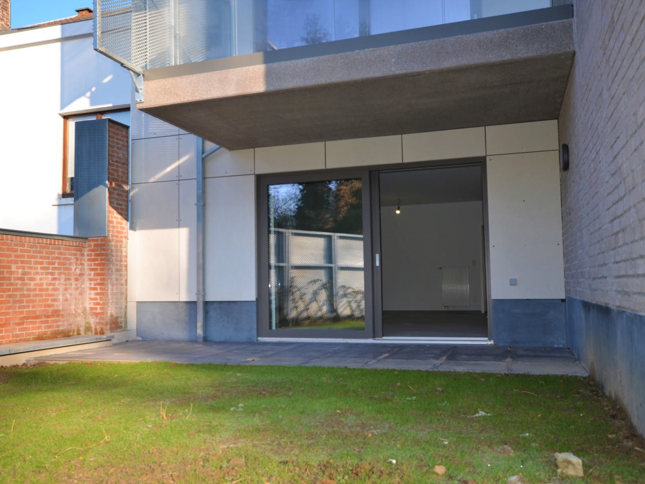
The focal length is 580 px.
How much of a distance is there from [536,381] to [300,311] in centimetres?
403

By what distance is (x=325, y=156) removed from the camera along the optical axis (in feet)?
26.1

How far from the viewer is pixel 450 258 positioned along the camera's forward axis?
48.2 feet

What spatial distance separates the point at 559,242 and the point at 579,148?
6.54 feet

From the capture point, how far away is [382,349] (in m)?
6.90

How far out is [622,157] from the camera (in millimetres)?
3323

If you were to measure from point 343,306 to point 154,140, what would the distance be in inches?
149

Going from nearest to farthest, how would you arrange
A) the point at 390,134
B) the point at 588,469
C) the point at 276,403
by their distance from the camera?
the point at 588,469
the point at 276,403
the point at 390,134

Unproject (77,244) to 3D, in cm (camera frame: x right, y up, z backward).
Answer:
(-341, -3, -810)

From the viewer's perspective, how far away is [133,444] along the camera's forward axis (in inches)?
124

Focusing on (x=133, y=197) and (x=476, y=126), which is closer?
(x=476, y=126)

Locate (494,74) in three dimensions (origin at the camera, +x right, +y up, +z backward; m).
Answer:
(1.63, 1.59, -5.49)

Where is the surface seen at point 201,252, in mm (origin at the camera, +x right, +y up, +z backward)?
(-1725, -145, -8274)

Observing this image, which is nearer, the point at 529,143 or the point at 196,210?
the point at 529,143

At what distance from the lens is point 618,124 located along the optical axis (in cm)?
338

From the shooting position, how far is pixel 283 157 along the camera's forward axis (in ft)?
26.7

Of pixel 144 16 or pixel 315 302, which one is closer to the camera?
pixel 144 16

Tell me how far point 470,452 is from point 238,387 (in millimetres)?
2305

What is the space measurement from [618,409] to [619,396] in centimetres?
9

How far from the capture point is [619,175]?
135 inches

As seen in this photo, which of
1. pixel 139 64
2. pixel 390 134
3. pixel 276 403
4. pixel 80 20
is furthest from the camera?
pixel 80 20

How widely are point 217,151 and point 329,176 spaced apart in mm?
1704

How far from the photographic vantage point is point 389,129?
740cm
